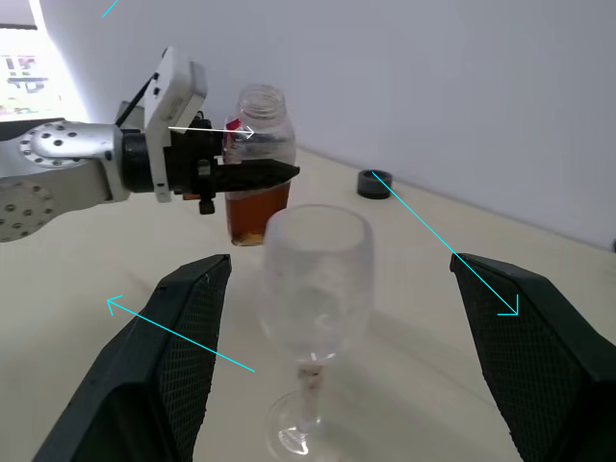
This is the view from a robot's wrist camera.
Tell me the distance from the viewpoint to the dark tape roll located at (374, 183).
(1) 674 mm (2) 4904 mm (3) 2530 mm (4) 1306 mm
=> (1) 674 mm
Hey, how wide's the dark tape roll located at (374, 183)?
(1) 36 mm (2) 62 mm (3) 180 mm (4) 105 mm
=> (2) 62 mm
